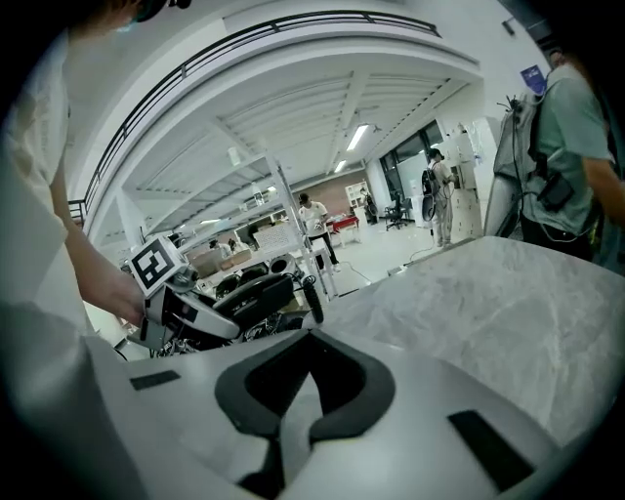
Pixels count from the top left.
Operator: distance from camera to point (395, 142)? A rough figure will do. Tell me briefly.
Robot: Estimated at 3.4m.
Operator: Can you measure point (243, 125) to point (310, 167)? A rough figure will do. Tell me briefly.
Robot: 3.0m or so.
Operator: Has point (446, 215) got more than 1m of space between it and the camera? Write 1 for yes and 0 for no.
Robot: 1
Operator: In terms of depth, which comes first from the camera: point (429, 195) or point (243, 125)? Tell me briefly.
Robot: Point (243, 125).
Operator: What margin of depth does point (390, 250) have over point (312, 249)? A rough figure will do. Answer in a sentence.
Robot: The gap is 1.0m.
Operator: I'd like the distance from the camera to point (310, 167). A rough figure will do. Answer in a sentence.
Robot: It's about 4.3m away.
